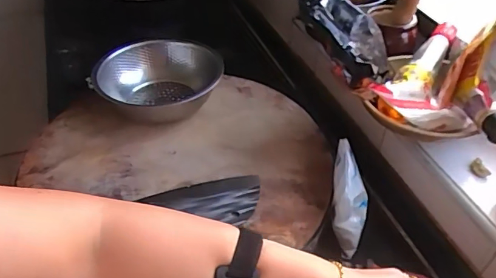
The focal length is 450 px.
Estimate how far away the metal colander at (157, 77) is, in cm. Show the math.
Endpoints: (90, 74), (223, 73)
Actual size ≈ 23.9 cm
Size in pixels = √((223 − 90)² + (74 − 73)²) = 133 px
Depth = focal length × actual size ÷ size in pixels = 450 × 23.9 ÷ 133 = 80.9 cm
